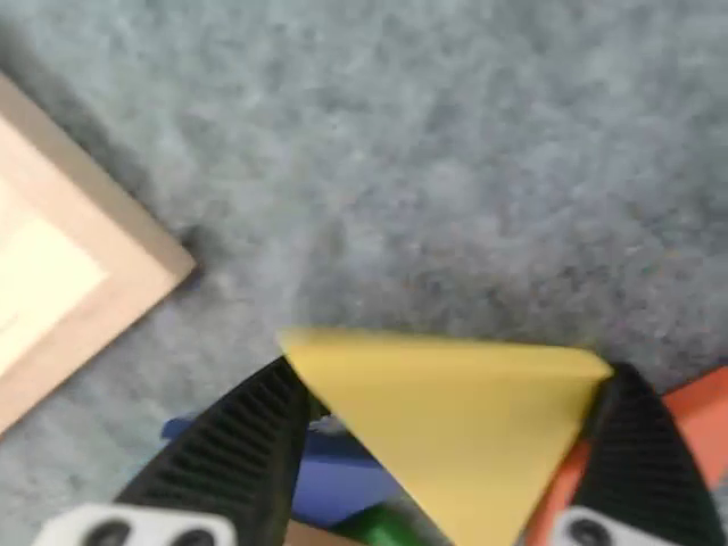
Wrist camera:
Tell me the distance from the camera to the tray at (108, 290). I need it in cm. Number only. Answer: 10.0
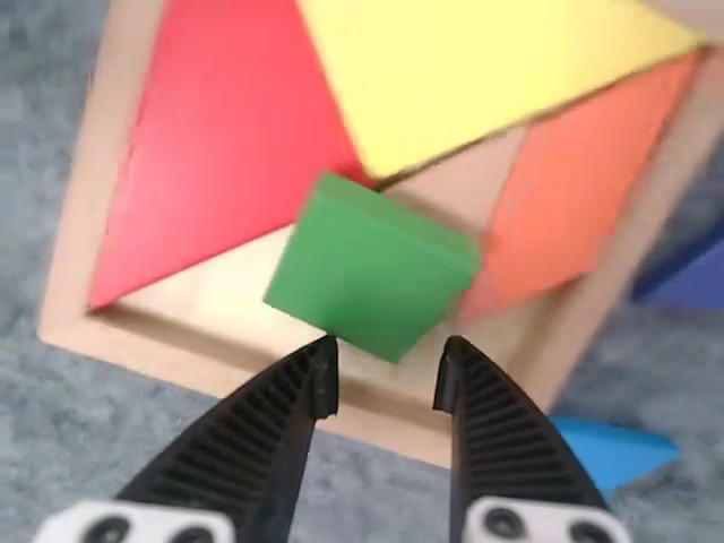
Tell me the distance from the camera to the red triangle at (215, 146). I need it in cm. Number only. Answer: 11.0
